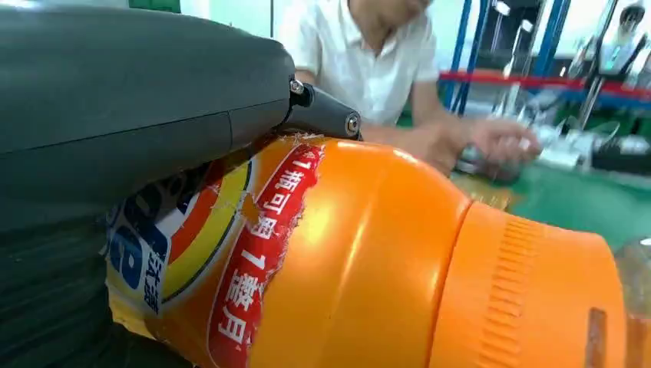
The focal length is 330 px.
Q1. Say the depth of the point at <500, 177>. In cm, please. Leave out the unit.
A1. 50.8

